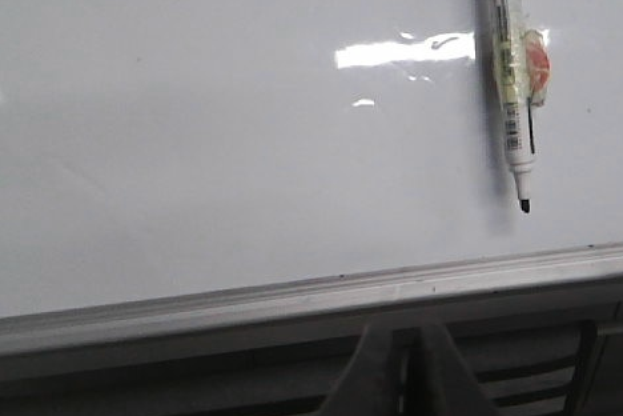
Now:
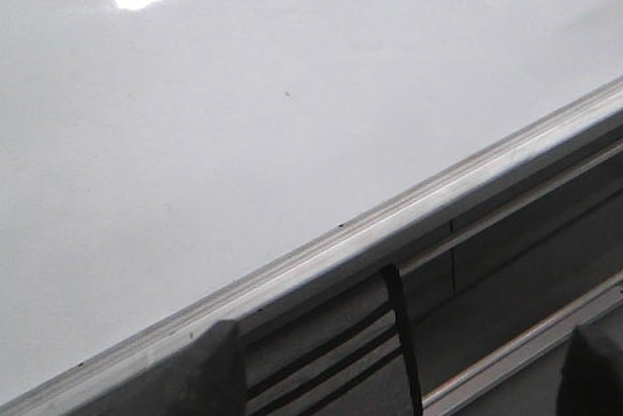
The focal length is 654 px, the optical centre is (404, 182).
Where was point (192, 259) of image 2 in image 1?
[459, 223]
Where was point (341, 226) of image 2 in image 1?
[590, 246]
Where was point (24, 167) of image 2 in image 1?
[371, 94]
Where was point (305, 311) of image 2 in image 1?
[501, 328]
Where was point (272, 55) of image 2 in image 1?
[591, 71]
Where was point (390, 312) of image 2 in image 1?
[571, 368]
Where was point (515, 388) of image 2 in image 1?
out of view
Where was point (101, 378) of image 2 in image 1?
[352, 294]
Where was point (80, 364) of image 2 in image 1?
[340, 276]
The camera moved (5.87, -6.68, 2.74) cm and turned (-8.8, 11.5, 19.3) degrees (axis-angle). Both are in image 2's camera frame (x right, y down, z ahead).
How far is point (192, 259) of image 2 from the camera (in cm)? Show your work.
Match in image 1: (459, 223)
Lens distortion: small
Without the rotation = (459, 223) rotated by (8.8, -11.5, -19.3) degrees = (323, 125)
Parallax in y = 125 − 259 = -134 px
Pixels from centre = 125 − 182 = -57 px
Depth = (focal length × move down − pixels from centre × move ahead) / parallax = (654 × (-6.68) − (-57) × 2.74) / (-134) = (-4368.72 − (-156.18)) / (-134) = -4212.54 / (-134) = 31.4 cm
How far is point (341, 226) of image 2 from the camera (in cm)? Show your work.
Match in image 1: (590, 246)
Lens distortion: small
Without the rotation = (590, 246) rotated by (8.8, -11.5, -19.3) degrees = (450, 105)
Parallax in y = 105 − 226 = -121 px
Pixels from centre = 105 − 182 = -77 px
Depth = (focal length × move down − pixels from centre × move ahead) / parallax = (654 × (-6.68) − (-77) × 2.74) / (-121) = (-4368.72 − (-210.98)) / (-121) = -4157.74 / (-121) = 34.4 cm
